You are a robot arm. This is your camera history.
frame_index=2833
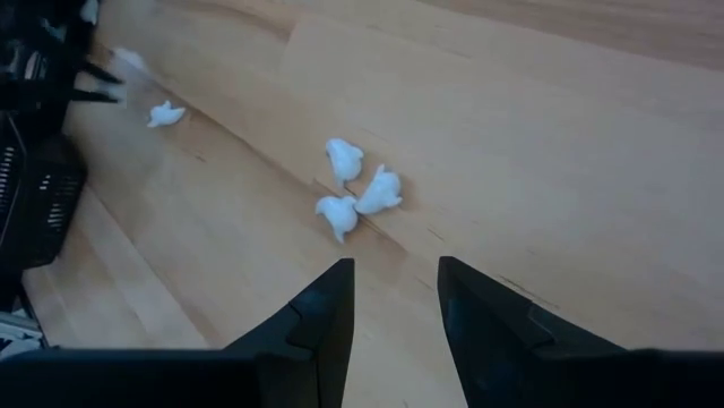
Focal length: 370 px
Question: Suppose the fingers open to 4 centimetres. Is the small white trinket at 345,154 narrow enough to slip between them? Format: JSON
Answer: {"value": true}

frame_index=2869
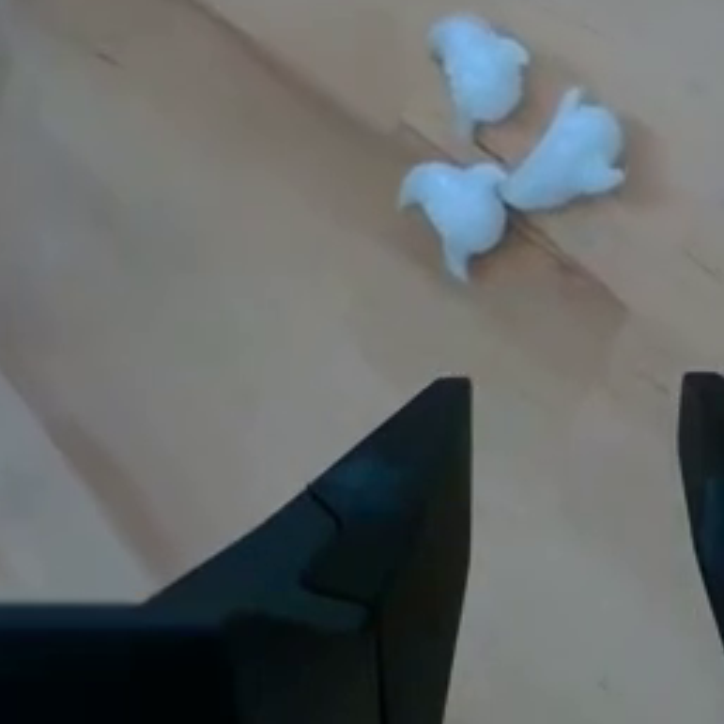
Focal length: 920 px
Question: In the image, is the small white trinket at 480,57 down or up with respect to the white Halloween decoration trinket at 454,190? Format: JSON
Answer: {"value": "up"}

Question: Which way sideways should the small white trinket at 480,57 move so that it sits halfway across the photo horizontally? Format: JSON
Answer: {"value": "left"}

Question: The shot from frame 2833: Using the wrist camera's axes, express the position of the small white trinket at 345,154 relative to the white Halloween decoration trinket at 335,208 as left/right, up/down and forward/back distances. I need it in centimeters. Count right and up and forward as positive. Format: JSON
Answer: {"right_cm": 0.5, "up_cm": 2.8, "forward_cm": 0.0}

